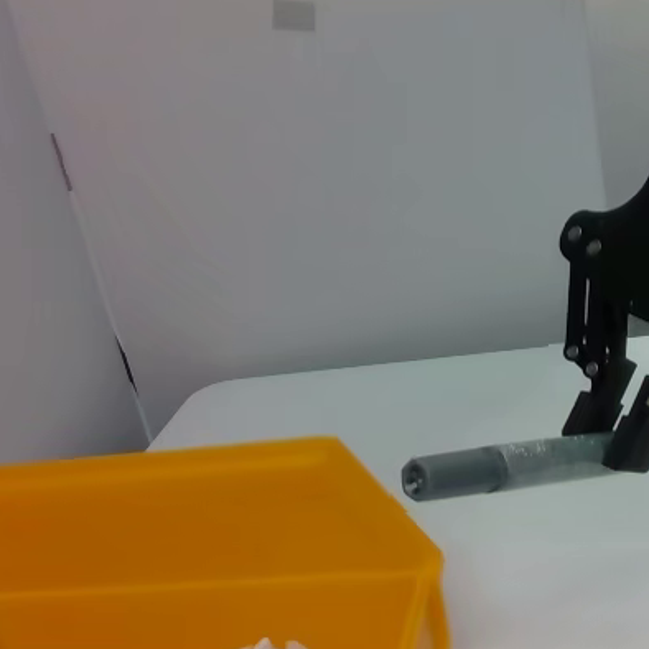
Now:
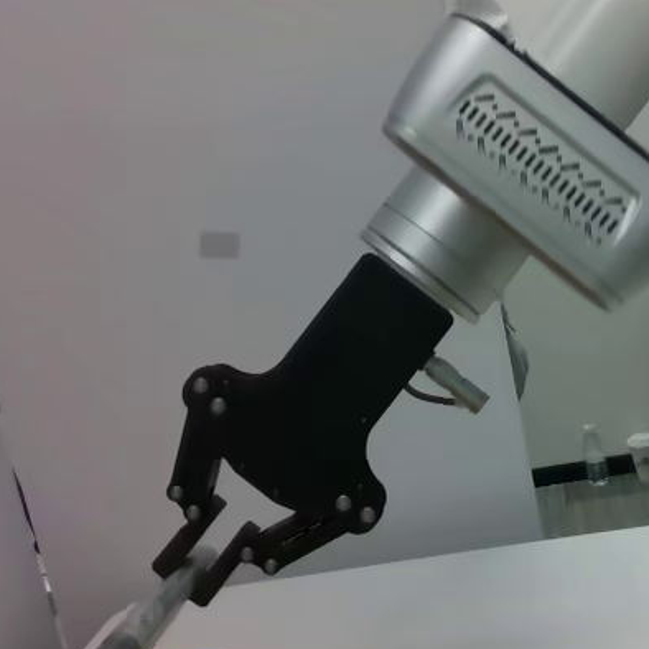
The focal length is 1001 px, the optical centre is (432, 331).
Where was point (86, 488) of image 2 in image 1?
[162, 271]
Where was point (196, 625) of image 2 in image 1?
[277, 407]
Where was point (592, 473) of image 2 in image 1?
hidden
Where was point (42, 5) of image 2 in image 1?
out of view
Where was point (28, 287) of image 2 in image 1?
[96, 58]
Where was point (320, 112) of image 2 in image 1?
out of view
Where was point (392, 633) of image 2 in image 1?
[474, 422]
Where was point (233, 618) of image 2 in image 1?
[312, 402]
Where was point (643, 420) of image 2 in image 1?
out of view
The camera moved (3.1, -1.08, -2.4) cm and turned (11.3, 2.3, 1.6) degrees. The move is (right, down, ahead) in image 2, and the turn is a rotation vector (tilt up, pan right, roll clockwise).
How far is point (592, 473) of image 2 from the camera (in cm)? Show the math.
In image 1: hidden, so can't triangulate
Depth by eye ~ 281.1 cm
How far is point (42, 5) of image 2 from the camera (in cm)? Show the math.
In image 1: out of view, so can't triangulate
Depth by eye ~ 71.1 cm
